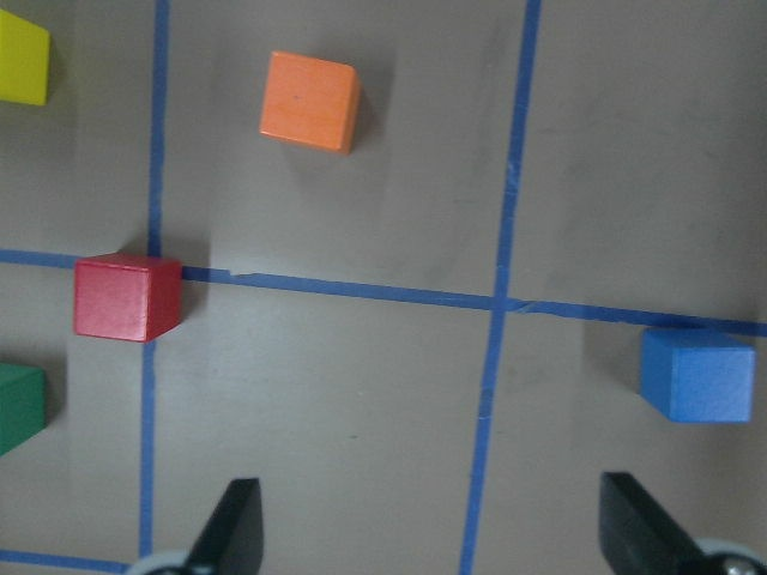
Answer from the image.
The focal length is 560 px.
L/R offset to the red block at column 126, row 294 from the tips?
Roughly 17.5 cm left for the red block at column 126, row 294.

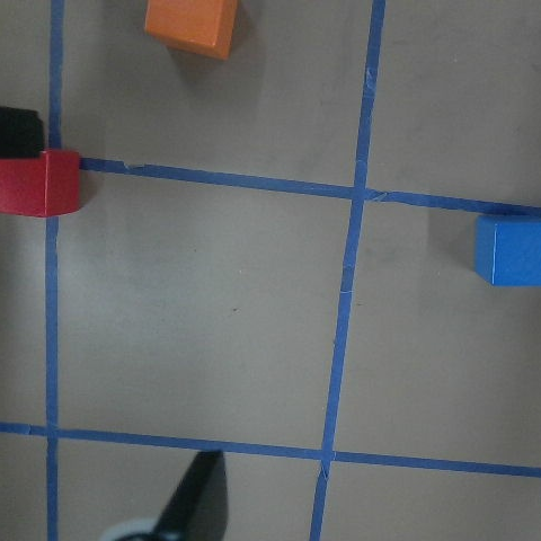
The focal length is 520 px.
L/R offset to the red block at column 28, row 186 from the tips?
Roughly 23.6 cm left for the red block at column 28, row 186.

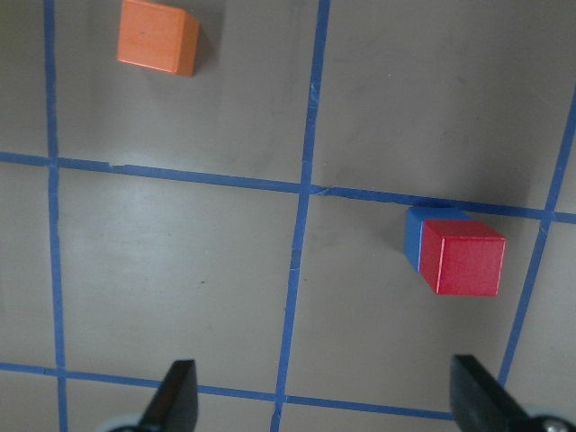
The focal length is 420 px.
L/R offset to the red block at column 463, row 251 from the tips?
Roughly 11.9 cm right for the red block at column 463, row 251.

